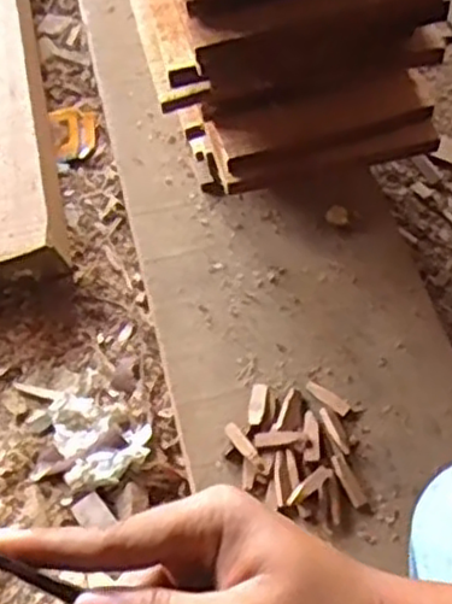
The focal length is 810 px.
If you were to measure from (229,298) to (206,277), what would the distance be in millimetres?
34

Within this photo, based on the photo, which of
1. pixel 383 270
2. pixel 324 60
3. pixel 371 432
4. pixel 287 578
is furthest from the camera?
pixel 383 270

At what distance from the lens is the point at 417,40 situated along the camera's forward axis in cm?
64.8

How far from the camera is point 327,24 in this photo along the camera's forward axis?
24.30 inches

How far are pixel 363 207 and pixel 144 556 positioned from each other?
0.625 m

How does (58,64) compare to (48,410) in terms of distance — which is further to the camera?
(58,64)

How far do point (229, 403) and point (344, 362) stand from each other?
0.118 m

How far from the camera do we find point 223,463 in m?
0.743

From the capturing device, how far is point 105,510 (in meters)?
0.757

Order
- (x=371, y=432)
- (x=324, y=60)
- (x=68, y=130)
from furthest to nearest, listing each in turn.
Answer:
(x=68, y=130) → (x=371, y=432) → (x=324, y=60)

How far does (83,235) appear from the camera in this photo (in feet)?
3.004

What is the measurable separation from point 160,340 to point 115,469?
0.132m

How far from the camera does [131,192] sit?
90.5cm

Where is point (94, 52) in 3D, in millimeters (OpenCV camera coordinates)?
(-167, -318, 1030)

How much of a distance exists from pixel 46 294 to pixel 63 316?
32mm

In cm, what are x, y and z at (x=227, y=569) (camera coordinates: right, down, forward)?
(0.1, 9.7, 30.4)

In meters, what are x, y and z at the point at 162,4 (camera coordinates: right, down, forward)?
(-0.051, -0.240, 0.644)

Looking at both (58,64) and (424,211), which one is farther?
(58,64)

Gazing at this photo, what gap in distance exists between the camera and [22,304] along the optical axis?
0.886 meters

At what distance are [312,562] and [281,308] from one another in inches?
20.82

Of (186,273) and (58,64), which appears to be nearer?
(186,273)

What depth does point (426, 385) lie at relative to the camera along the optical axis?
0.765 metres

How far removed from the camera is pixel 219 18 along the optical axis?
580 mm
